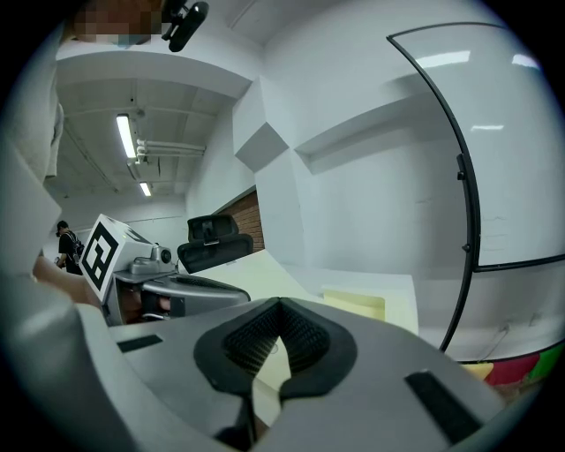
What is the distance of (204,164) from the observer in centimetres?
222.9

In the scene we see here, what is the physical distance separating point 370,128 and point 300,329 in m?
0.875

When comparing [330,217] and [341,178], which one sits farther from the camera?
[330,217]

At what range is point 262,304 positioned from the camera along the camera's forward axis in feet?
0.316

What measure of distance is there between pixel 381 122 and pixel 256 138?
70.8 cm

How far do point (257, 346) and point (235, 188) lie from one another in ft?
4.968

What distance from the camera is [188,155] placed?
214.2cm

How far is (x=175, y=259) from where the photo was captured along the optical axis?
4184 millimetres

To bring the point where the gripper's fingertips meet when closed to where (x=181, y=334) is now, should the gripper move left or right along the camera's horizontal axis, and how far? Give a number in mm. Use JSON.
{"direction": "left", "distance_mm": 41}

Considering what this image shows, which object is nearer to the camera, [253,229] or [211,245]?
[211,245]

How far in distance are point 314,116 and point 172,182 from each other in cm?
483.2

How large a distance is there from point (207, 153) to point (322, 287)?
2.724 meters

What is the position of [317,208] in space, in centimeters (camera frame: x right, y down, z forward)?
(22.4, -13.6, 83.3)

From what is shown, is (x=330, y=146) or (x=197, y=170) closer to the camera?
(x=330, y=146)

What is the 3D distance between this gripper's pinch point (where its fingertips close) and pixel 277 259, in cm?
83.7

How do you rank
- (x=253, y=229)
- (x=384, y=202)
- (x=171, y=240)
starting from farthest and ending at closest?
(x=171, y=240) > (x=253, y=229) > (x=384, y=202)

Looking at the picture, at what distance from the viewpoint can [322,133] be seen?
0.595m

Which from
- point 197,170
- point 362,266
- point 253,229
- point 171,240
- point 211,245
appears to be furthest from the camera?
point 171,240

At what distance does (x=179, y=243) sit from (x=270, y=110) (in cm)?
549.5

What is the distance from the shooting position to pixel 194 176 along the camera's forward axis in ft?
9.479

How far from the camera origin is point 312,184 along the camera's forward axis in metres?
0.824

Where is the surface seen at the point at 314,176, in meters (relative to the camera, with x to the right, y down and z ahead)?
(0.211, -0.353, 0.824)

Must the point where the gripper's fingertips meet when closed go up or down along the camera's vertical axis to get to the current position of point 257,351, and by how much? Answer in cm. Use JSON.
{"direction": "down", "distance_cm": 3.2}

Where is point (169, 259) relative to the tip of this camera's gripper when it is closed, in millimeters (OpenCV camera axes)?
(-137, -16, 31)

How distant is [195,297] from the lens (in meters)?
0.100

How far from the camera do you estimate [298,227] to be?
754 mm

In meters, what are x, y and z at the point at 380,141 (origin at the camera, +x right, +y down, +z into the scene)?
(0.497, -0.451, 0.516)
